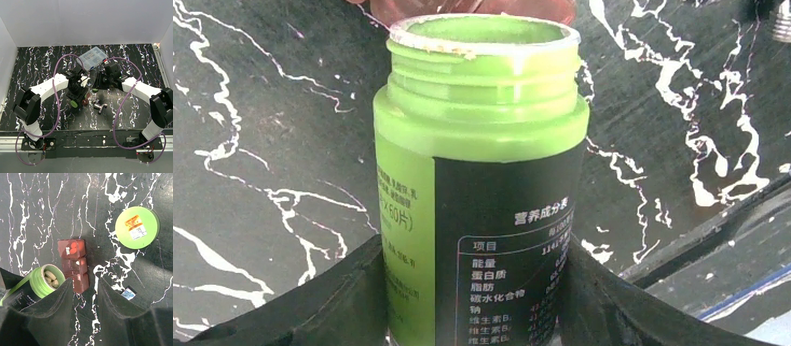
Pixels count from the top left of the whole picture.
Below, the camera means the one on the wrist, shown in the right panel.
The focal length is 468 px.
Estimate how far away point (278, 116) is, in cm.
17.2
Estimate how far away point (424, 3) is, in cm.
14.7
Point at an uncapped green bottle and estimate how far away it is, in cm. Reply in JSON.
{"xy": [478, 143], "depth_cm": 8.8}
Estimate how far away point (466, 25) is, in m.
0.11
